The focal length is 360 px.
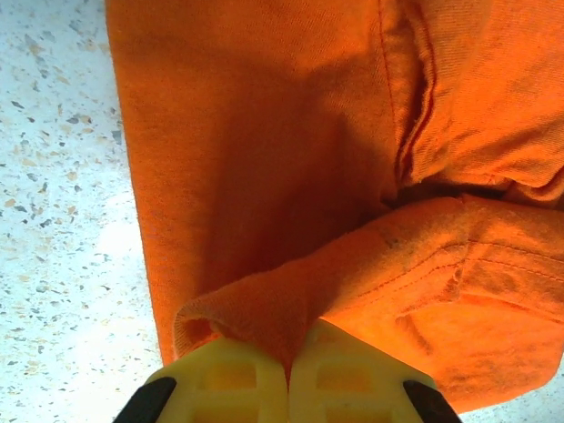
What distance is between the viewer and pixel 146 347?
158 mm

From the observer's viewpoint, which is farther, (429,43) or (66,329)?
(66,329)

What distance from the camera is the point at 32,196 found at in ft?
0.362

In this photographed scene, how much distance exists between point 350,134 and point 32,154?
96mm

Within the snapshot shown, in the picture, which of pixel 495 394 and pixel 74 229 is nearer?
pixel 74 229

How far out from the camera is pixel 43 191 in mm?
110

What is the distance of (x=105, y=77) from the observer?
0.097m

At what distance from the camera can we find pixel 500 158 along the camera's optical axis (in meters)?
0.123

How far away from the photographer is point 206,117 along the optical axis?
0.103 metres

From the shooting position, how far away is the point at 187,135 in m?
0.104

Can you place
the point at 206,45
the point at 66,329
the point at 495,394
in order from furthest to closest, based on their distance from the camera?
the point at 495,394 > the point at 66,329 > the point at 206,45

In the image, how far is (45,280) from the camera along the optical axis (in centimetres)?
12.8

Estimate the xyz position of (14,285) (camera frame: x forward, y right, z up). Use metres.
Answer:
(0.127, -0.096, -0.026)

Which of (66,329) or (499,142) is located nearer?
(499,142)

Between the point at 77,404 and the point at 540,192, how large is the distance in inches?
8.74

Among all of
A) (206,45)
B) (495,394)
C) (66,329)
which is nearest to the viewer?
(206,45)

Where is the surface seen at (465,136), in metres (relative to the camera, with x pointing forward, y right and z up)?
(0.119, 0.062, 0.025)

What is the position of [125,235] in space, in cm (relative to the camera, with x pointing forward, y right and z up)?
(12.5, -5.5, -0.8)

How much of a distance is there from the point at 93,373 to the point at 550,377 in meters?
0.254

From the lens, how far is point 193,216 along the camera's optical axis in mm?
116

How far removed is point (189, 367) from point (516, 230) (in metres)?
0.121

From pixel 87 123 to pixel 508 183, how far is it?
144 millimetres

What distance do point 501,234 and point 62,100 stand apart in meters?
0.148
